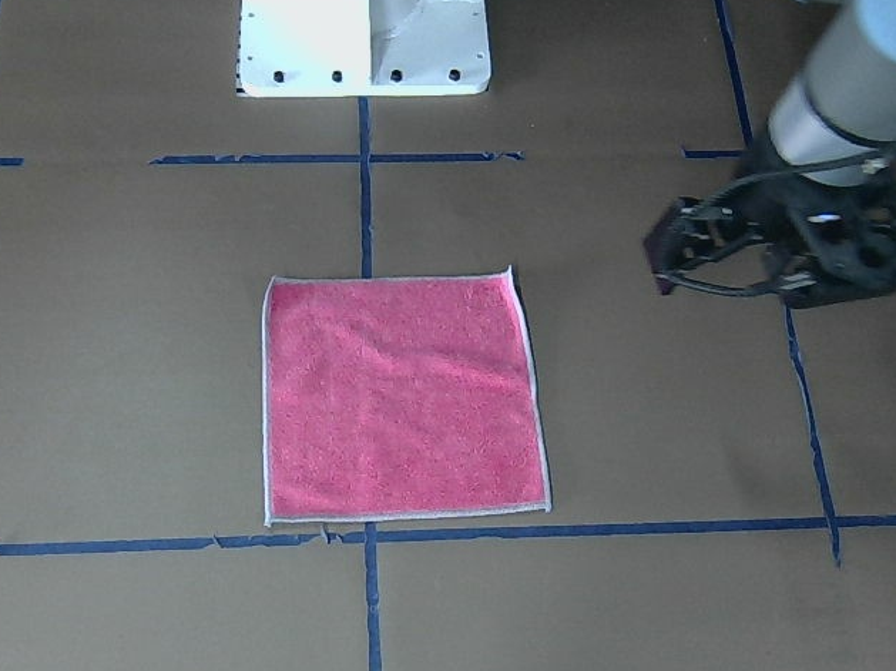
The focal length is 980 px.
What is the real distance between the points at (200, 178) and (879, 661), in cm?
76.1
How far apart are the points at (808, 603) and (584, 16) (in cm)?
66.8
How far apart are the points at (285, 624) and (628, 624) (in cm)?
28.3
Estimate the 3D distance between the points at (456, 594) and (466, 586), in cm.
1.1
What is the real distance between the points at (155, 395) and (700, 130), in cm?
61.3
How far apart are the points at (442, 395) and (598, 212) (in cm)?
25.9
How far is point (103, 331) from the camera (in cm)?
90.1
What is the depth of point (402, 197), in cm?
97.9
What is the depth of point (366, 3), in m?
0.97
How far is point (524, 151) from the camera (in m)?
1.01
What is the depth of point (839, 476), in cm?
88.1
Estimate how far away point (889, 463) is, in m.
0.88
